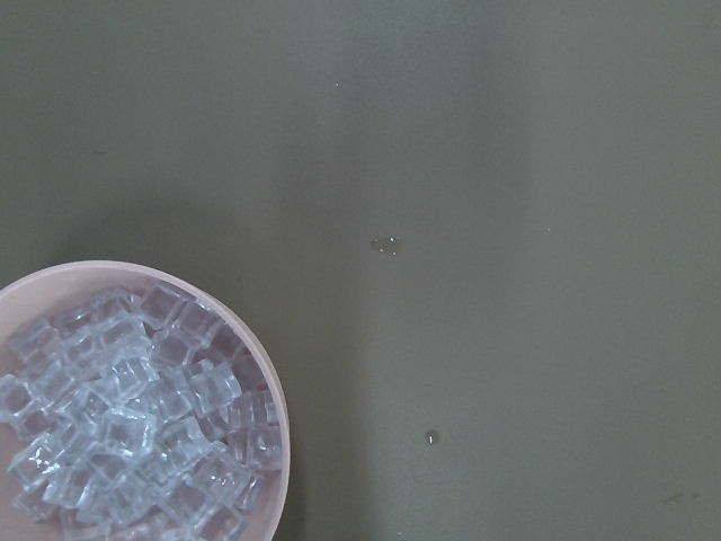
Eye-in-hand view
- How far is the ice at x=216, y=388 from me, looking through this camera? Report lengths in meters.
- 0.308 m
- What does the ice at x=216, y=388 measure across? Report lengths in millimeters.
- 26 mm
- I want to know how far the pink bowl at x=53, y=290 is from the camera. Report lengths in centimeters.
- 29.8 cm
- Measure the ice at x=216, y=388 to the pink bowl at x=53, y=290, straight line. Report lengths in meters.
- 0.109 m
